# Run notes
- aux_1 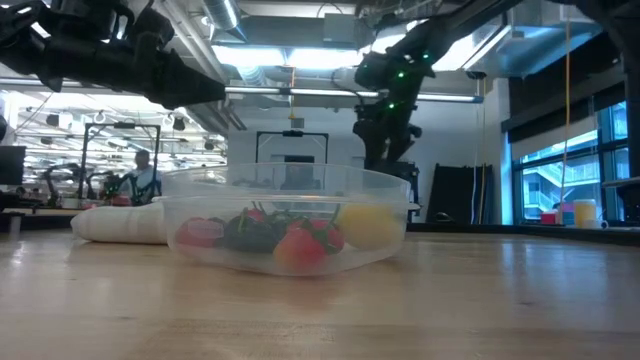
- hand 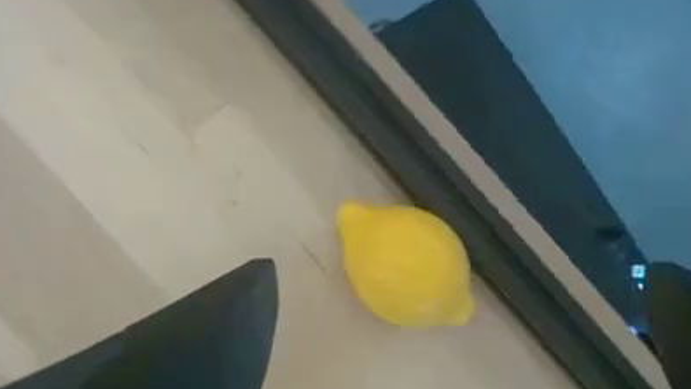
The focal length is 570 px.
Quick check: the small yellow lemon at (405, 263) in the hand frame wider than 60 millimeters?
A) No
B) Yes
A

